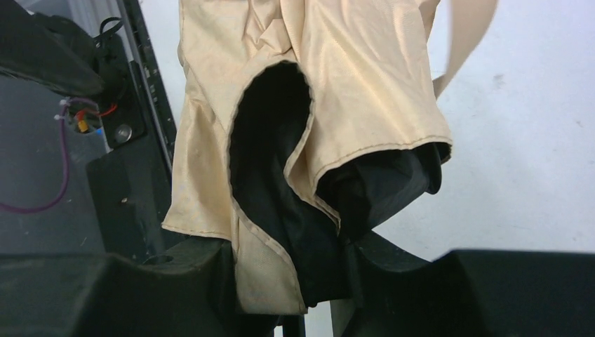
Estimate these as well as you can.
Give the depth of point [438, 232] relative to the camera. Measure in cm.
37.5 centimeters.
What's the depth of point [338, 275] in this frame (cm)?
9.0 centimeters.
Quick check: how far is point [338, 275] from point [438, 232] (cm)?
33.2 centimeters.
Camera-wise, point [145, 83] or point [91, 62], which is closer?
Point [91, 62].
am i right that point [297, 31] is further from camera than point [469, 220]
No.
